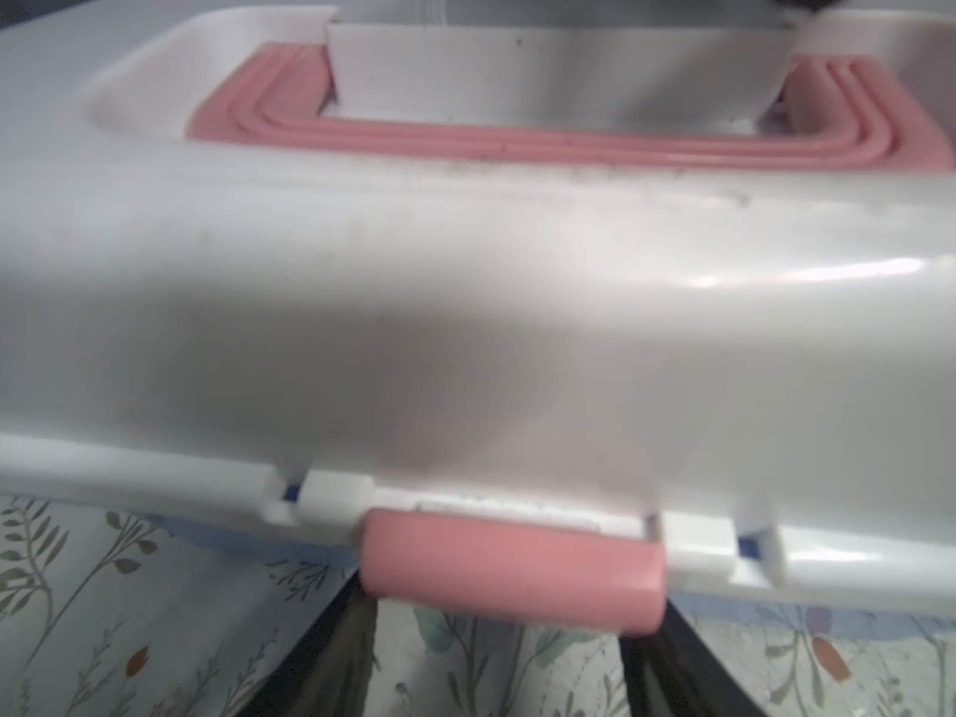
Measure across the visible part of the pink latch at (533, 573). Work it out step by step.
Physical size ~ 4.8 cm
Edge pixels: (361, 552), (665, 590)
Apparent size = sqrt((665 - 361)**2 + (590 - 552)**2) = 306 px
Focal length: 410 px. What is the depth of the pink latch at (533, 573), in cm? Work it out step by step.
Depth = focal length * physical size / apparent size = 410 * 4.8 / 306 = 6.4 cm
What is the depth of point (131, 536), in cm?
15.1
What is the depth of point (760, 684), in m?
0.119
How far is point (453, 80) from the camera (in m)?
0.083
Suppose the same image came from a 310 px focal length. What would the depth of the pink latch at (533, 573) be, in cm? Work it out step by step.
Depth = focal length * physical size / apparent size = 310 * 4.8 / 306 = 4.9 cm
